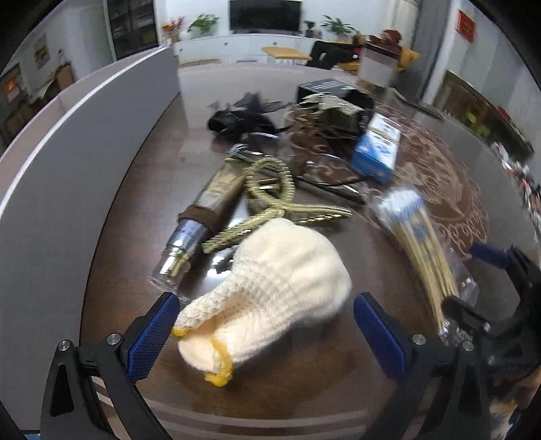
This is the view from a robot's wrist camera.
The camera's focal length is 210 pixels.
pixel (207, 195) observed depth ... 15 cm
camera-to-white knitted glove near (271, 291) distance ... 8 cm
